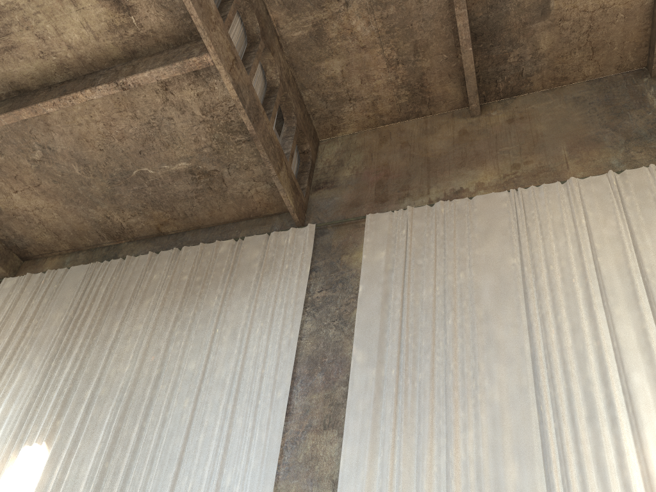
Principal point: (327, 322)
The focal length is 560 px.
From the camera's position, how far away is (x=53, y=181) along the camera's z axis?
444 inches

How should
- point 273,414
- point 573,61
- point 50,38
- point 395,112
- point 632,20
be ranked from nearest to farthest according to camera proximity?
point 273,414 < point 50,38 < point 632,20 < point 573,61 < point 395,112

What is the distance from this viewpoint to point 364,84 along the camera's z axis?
11.3m

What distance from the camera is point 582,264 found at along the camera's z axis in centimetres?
811

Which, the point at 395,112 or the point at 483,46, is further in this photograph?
the point at 395,112

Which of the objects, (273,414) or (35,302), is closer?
(273,414)

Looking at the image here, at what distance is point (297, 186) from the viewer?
1078 cm

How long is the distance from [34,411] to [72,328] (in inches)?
71.3

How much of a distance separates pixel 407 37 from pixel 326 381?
6.63 meters

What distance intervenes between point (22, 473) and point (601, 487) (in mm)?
8549

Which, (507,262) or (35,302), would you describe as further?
(35,302)

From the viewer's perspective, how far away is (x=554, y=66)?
10.6 metres

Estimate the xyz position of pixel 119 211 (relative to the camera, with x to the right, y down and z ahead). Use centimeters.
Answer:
(-436, -232, 1176)

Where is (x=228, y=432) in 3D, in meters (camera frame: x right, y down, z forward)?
(-1.48, 1.63, 8.34)

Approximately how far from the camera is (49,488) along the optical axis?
8838 millimetres

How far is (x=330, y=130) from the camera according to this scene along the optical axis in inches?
481

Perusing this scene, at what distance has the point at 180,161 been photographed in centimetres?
1054

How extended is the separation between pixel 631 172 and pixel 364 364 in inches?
205

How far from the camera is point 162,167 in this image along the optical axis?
1070 cm

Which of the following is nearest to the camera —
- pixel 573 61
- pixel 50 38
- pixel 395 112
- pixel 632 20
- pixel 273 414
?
pixel 273 414

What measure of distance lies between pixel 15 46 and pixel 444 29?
287 inches

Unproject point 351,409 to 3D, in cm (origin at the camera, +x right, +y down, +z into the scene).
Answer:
(33, 123, 790)

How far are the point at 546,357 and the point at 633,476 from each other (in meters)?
1.81
